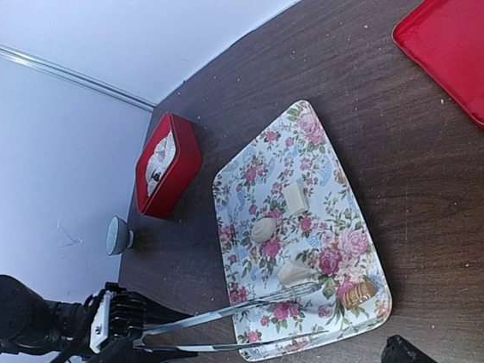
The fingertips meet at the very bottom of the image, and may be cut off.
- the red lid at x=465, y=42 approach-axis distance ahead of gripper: 21.0 cm
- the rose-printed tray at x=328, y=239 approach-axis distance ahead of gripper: 20.2 cm
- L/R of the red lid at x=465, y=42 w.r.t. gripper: right
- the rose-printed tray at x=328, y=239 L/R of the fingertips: right
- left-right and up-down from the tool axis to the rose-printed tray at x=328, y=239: right by 7.8 cm, then down by 7.0 cm
